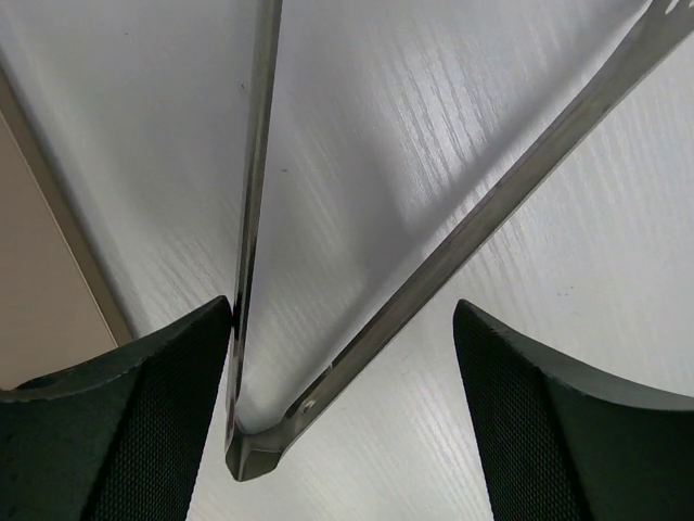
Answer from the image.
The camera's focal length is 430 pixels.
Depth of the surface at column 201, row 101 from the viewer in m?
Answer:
about 0.141m
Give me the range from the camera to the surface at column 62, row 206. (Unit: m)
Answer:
about 0.149m
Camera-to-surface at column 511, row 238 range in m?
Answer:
about 0.164m
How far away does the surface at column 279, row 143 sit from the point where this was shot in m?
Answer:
about 0.147m
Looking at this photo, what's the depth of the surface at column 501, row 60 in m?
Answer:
about 0.141m
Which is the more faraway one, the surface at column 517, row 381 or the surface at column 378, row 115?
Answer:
the surface at column 378, row 115
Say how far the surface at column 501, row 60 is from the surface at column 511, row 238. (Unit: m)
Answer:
about 0.064m
